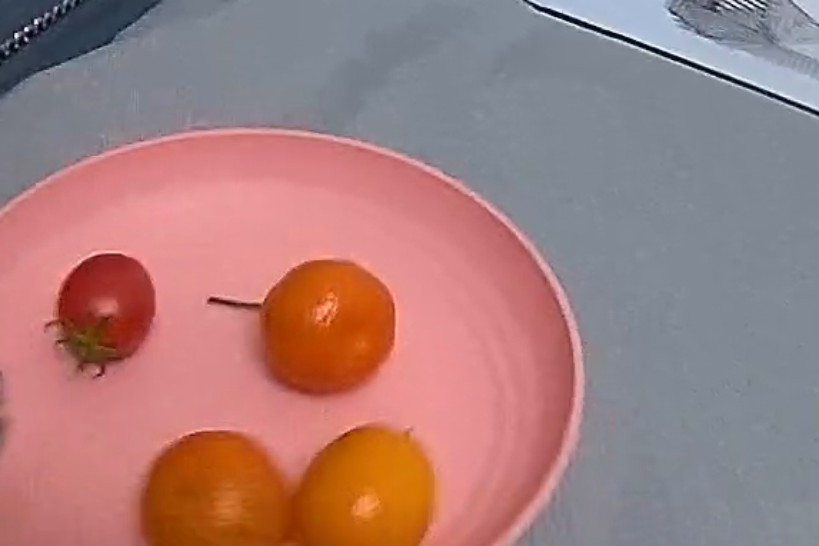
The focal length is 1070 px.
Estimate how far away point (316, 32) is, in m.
0.450
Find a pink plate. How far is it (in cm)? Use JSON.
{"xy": [486, 376], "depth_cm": 32.4}
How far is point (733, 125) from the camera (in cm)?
44.0
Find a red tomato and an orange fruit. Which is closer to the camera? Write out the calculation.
Red tomato: pixel (105, 305), depth ≈ 31.8 cm
Orange fruit: pixel (216, 499), depth ≈ 26.4 cm
Compare the depths: 26.4 < 31.8
Closer to the camera: orange fruit
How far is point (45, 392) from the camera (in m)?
0.317
